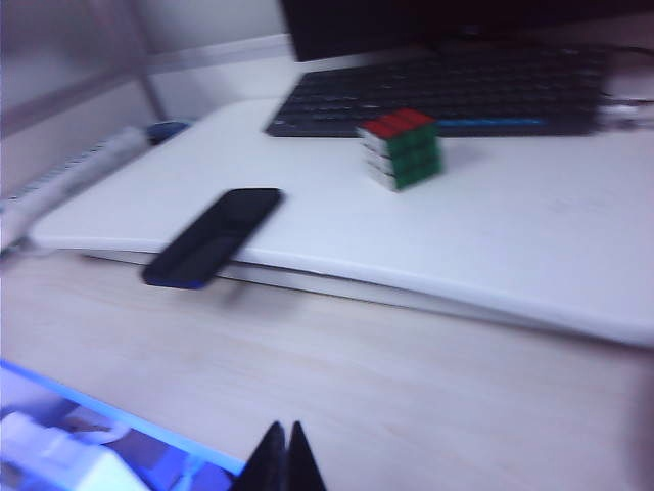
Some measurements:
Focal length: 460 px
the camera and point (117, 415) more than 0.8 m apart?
Nope.
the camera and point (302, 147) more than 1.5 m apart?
Nope.
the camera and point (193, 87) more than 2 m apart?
Nope.
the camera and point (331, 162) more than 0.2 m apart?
Yep.
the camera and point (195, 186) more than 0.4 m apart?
Yep.
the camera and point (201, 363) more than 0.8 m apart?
Nope.
